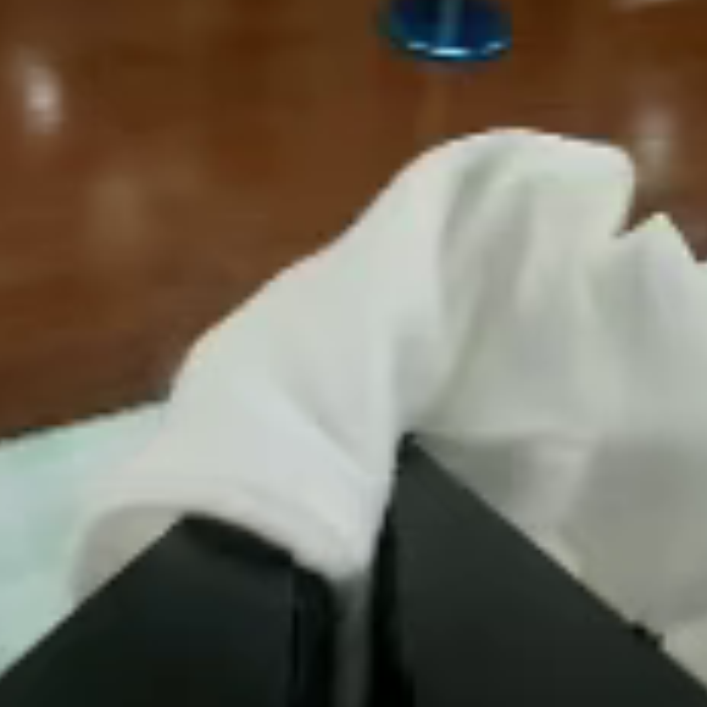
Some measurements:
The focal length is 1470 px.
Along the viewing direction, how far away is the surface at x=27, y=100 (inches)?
Approximately 78.9 in.
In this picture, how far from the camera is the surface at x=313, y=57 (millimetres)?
Approximately 2179 mm.
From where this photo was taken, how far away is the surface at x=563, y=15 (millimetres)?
Approximately 2370 mm.
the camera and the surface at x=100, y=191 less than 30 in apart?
Nope.
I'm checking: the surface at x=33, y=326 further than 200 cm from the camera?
Nope.
